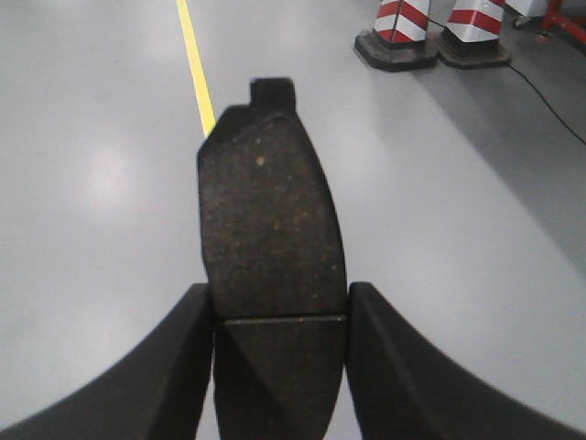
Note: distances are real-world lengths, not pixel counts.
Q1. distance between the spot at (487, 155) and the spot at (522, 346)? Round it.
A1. about 3 feet

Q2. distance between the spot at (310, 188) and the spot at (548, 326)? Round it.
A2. about 5 feet

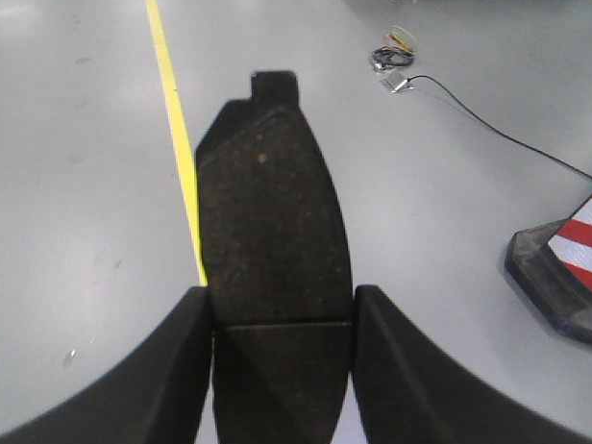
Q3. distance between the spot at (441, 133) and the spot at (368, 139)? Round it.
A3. about 1 foot

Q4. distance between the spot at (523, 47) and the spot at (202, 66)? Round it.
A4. about 5 feet

